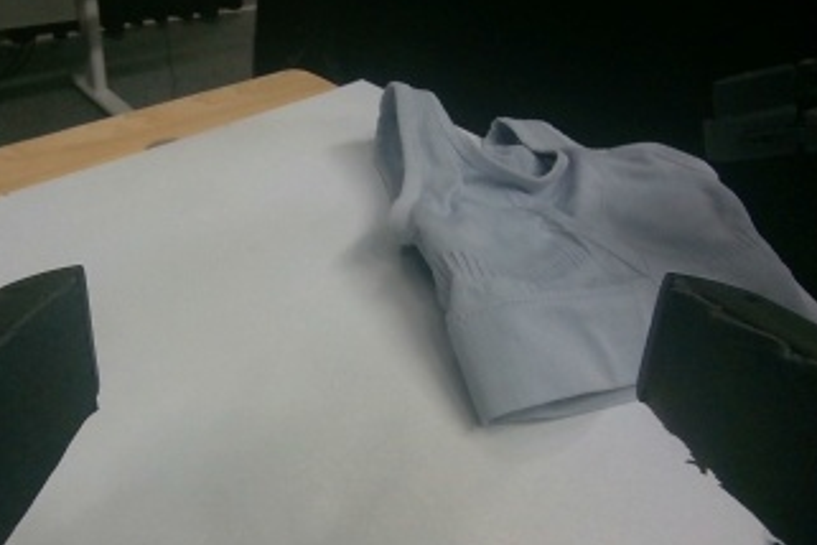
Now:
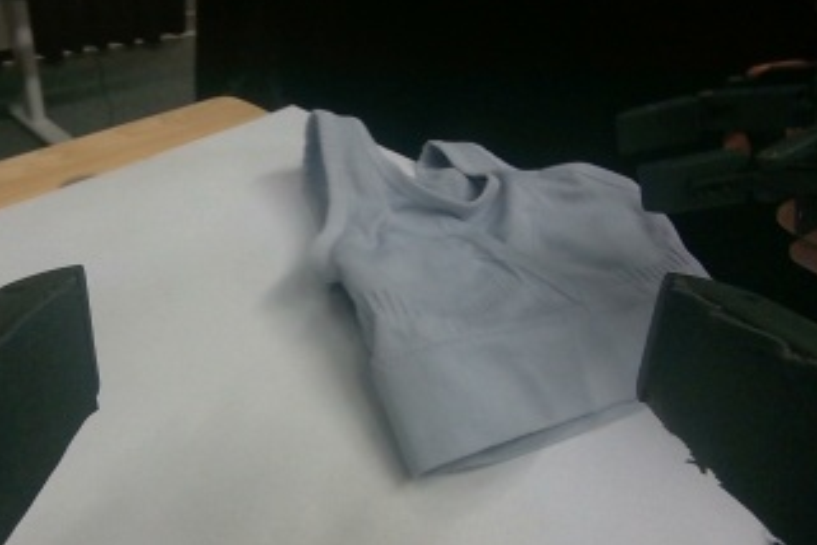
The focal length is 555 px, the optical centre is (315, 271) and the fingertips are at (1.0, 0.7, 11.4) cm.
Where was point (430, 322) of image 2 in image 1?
[504, 283]
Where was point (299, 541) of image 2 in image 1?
[361, 483]
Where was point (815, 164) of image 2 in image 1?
out of view
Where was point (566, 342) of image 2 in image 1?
[632, 310]
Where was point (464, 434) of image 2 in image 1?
[533, 385]
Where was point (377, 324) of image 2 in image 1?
[454, 283]
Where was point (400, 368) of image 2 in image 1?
[475, 322]
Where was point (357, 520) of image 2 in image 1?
[425, 462]
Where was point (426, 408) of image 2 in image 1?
[498, 360]
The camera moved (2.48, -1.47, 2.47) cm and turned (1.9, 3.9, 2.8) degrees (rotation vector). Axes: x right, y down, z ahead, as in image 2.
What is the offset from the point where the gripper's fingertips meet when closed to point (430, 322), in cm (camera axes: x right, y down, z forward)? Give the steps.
Same point in image 1: (504, 283)
Lens distortion: small
Without the rotation = (504, 283) rotated by (-1.9, -3.9, -2.8) degrees = (464, 293)
Disparity in x = 464 - 430 = 34 px
Pixels from centre = 464 - 315 = 149 px
Depth = (focal length · move right - pixels from centre · move ahead) / disparity = (555 · 2.48 - 149 · 2.47) / 34 = (1376.4 - 368.03) / 34 = 1008.37 / 34 = 29.7 cm
Right of the camera = (x - centre x) · depth / focal length = (430 - 315) · 29.7 / 555 = 6.2 cm
Down from the camera = (y - centre y) · depth / focal length = (322 - 271) · 29.7 / 555 = 2.7 cm
Offset = (right, down, depth) - fingertips = (6.2, 2.7, 29.7) - (1.0, 0.7, 11.4) = (5.2, 2.0, 18.3) cm
Would closing now pinch that exact spot? no
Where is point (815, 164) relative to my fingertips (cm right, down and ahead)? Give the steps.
Same point in image 1: out of view, so can't triangulate
Depth by eye ≈ 22.4 cm
Right of the camera ≈ 20.4 cm
Down from the camera ≈ -4.4 cm
Offset = (right, down, depth) - fingertips = (20.4, -4.4, 22.4) - (1.0, 0.7, 11.4) = (19.4, -5.1, 11.0) cm
Would closing now pinch that exact spot? no
